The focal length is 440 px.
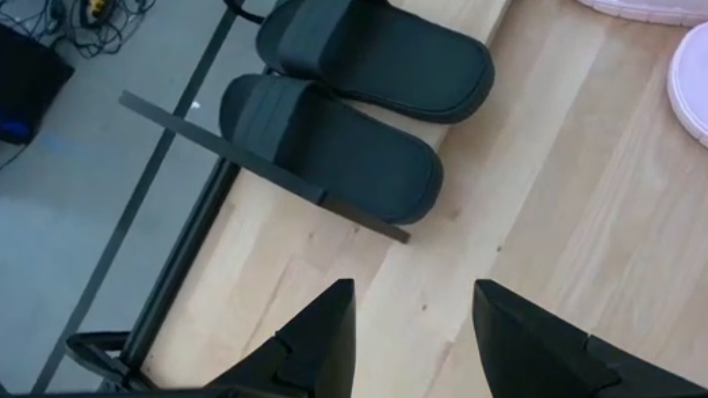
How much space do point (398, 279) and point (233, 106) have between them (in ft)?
0.779

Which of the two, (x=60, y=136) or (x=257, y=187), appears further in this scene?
(x=60, y=136)

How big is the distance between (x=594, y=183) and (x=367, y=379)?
264 mm

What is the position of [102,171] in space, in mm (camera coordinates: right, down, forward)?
(-1042, -113, 1865)

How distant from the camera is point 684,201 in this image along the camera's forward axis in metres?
0.330

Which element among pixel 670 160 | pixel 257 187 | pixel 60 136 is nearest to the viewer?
pixel 670 160

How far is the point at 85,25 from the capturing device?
6.917 feet

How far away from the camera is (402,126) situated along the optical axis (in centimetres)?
39.4

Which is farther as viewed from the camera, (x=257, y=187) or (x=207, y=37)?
(x=207, y=37)

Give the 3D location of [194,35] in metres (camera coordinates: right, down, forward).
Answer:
(-0.639, -0.654, 1.815)

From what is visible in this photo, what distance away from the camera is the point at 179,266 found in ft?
1.623

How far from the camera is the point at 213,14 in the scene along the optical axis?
1.800 metres

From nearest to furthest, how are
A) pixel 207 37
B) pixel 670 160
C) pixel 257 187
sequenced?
pixel 670 160 < pixel 257 187 < pixel 207 37

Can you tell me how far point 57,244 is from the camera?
6.164 ft

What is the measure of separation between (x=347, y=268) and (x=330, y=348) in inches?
14.36

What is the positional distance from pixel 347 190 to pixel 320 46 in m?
0.125

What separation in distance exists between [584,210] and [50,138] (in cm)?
232.6

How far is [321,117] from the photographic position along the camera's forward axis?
1.330 feet

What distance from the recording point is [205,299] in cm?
49.1

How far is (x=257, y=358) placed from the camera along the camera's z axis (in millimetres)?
66

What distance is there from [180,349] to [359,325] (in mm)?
216

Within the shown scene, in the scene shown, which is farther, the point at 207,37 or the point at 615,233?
the point at 207,37

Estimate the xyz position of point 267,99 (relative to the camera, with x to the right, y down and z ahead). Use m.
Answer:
(-0.076, -0.088, 0.398)
